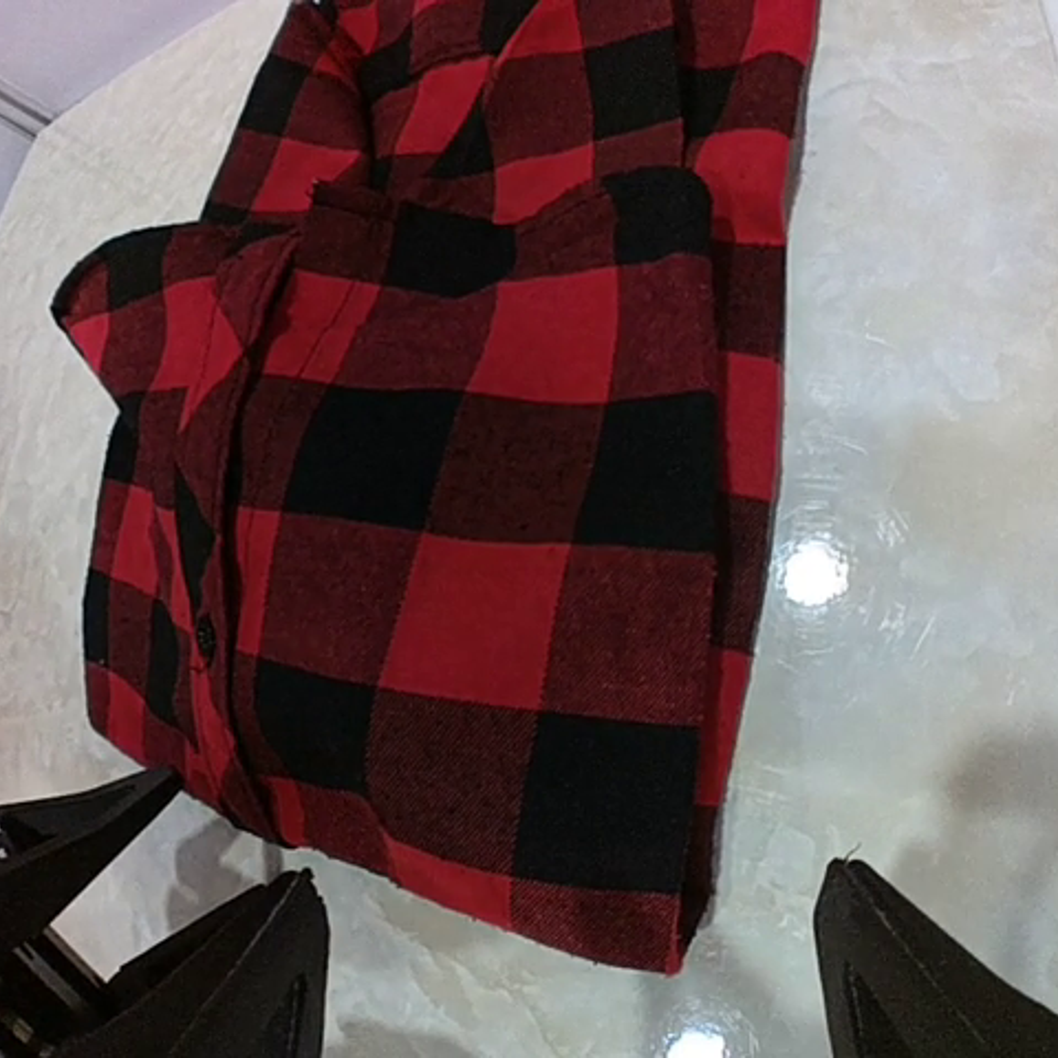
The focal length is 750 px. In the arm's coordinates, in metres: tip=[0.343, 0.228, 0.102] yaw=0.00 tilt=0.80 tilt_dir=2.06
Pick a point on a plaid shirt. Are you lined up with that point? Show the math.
Plaid shirt: pixel (444, 380)
Spot straight below the gripper: (735, 820)
Error right in the picture ≈ -0.065 m
Error up in the picture ≈ 0.118 m
Picture right, in the arm's axes = (cos(yaw), sin(yaw)) = (cos(0.00), sin(0.00)) = (1.000, 0.000)
Picture up, in the arm's axes = (-sin(yaw), cos(yaw)) = (0.000, 1.000)
Move = error right × picture right + error up × picture up = -0.065 × (1.000, 0.000) + 0.118 × (0.000, 1.000) = (-0.065, 0.118) m
New position = tip + move = (0.343, 0.228) + (-0.065, 0.118) = (0.278, 0.346) m
Length of the move = √((-0.065)² + 0.118²) = 0.135 m
Lined up (within 0.02 m)? 0.135 ≥ 0.02, so no
